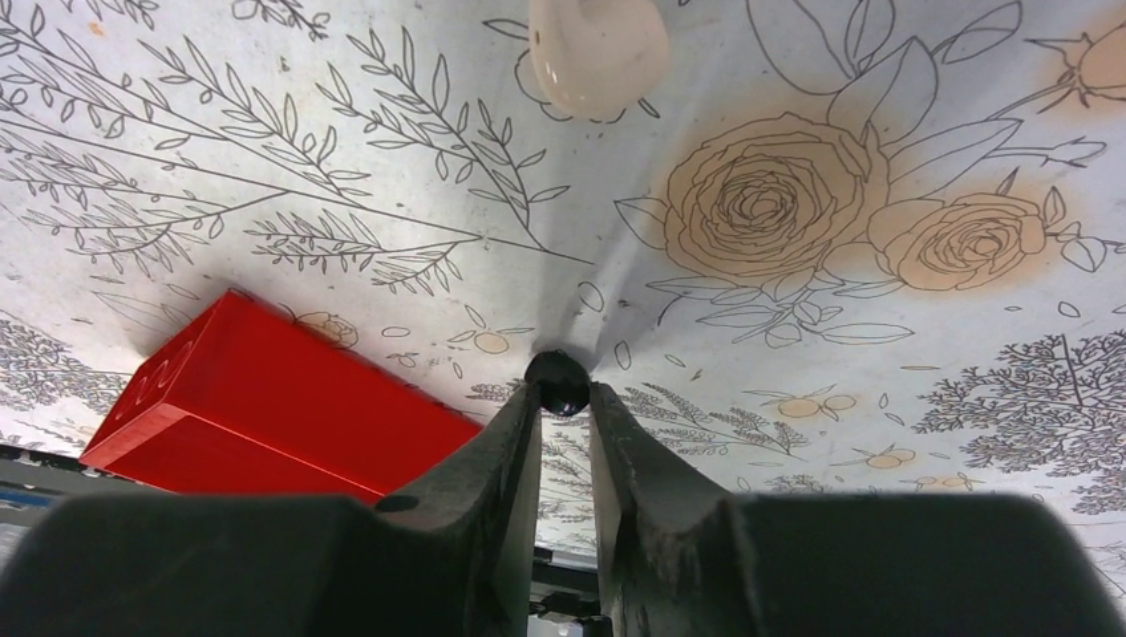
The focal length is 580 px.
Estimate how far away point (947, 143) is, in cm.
9.5
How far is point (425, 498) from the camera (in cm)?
7.5
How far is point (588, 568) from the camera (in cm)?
32.0
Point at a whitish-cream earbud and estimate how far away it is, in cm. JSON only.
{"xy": [596, 39], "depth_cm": 8.5}
